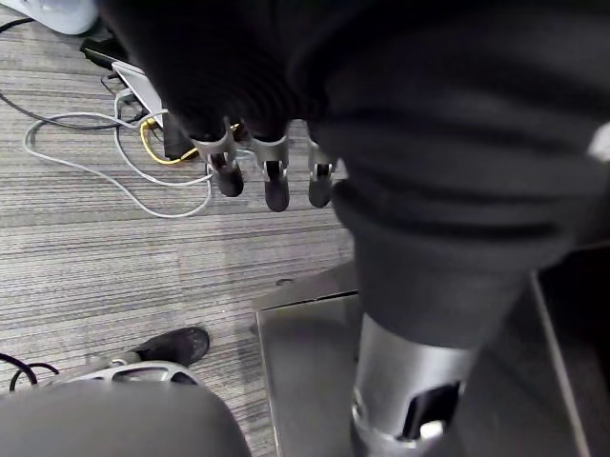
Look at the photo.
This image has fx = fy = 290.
In terms of distance to the camera, which is greater: point 345,119 or the striped floor at 95,257?
the striped floor at 95,257

Taking point 456,289 as the closer one, how much farther is point 108,97, in cm?
57 cm

Calculate the distance from point 345,119 to the striped floor at 95,257. (Unit: cm)
66 cm

